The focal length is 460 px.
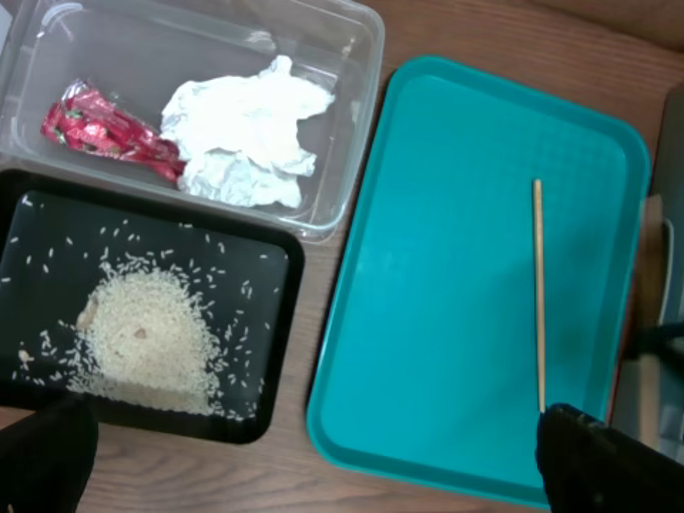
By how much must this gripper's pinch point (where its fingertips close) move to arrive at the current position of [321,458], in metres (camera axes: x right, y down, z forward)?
(-0.014, 0.159, 0.345)

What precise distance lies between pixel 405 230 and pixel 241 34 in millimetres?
248

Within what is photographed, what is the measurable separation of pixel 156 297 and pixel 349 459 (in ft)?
0.774

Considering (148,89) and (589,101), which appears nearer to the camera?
(148,89)

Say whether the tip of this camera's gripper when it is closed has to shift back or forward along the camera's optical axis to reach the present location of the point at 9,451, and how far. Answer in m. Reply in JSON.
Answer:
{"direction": "back", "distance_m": 0.028}

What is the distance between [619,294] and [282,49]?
0.431m

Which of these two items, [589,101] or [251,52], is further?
[589,101]

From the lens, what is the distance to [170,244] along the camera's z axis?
419 millimetres

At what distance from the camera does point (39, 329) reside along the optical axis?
39.1cm

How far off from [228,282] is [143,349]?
0.097 m

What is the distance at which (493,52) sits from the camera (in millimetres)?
507

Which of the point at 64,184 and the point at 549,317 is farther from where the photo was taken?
the point at 549,317

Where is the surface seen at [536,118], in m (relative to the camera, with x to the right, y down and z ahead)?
(0.210, -0.149, 0.510)

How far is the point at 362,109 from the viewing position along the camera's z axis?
0.365 meters

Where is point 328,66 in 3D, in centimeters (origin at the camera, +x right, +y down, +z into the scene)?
(-1.4, -18.6, 45.1)

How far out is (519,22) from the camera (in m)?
0.517

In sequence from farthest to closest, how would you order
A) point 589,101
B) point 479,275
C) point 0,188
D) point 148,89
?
point 589,101 → point 479,275 → point 148,89 → point 0,188

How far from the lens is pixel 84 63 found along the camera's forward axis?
41.4 centimetres

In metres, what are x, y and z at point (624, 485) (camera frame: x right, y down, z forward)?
(0.043, 0.035, 0.072)

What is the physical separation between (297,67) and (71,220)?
25.3cm

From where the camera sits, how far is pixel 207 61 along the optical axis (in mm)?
437

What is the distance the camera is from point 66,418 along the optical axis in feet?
0.268

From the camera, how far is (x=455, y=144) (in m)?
0.488

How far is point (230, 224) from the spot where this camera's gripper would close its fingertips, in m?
0.347

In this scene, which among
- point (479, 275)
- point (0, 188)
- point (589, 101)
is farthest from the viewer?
point (589, 101)

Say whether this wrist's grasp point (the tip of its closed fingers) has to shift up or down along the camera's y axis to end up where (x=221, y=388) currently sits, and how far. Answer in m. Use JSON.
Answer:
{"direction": "down", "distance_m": 0.088}

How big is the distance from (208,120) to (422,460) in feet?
1.249
